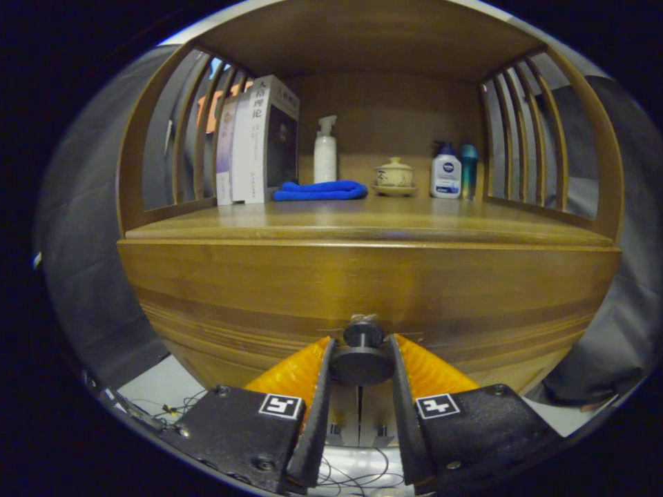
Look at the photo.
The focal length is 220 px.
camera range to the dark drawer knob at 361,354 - 0.10 m
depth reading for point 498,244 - 0.11 m
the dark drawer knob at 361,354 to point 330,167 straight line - 0.39 m
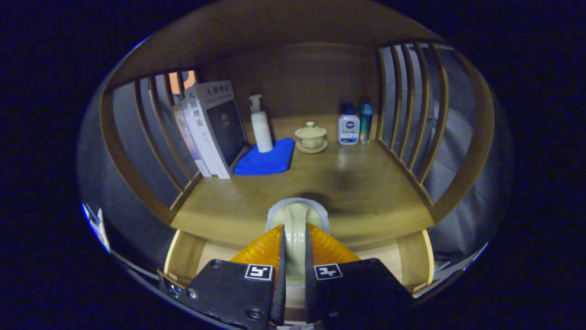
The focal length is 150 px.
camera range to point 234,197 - 0.28 m
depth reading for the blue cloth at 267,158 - 0.37 m
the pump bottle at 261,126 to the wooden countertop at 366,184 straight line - 0.31 m
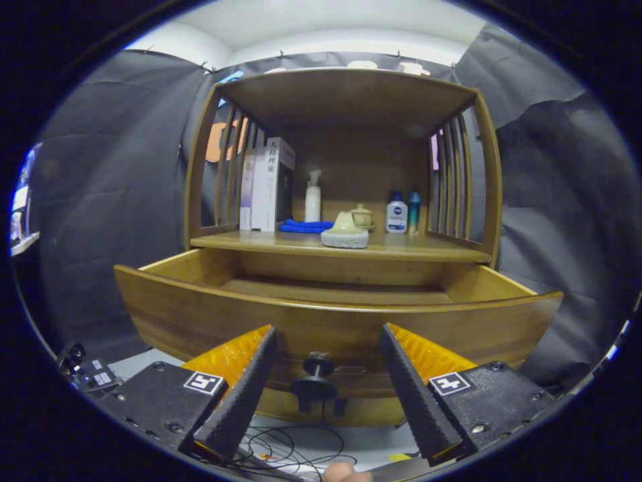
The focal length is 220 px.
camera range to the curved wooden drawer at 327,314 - 0.14 m
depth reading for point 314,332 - 0.15 m
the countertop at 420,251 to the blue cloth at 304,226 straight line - 0.29 m
